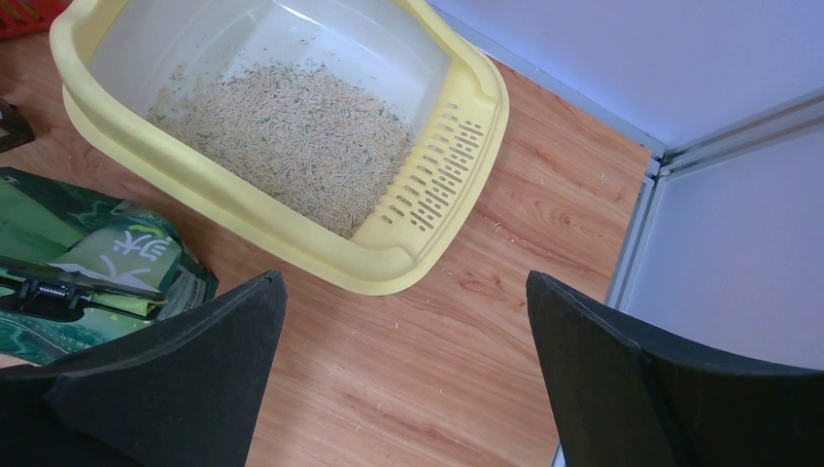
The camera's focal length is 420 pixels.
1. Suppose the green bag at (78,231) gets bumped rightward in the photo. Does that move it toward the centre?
yes
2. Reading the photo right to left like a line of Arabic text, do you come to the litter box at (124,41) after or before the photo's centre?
after
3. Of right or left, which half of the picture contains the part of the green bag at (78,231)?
left
